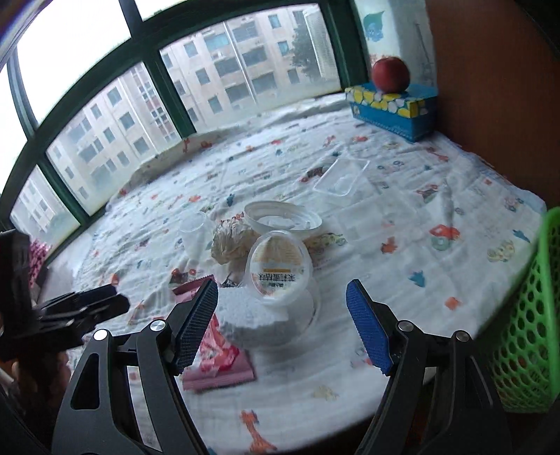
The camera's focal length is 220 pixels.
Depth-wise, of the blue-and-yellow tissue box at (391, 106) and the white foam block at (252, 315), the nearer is the white foam block.
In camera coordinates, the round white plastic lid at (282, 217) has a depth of 286 millimetres.
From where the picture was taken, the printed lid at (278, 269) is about 196 millimetres away.
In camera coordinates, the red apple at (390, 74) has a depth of 310 millimetres.
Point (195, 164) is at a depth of 590 millimetres.
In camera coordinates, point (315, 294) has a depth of 210 millimetres.
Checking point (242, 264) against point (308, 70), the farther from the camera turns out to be point (308, 70).
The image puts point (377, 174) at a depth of 311 millimetres.
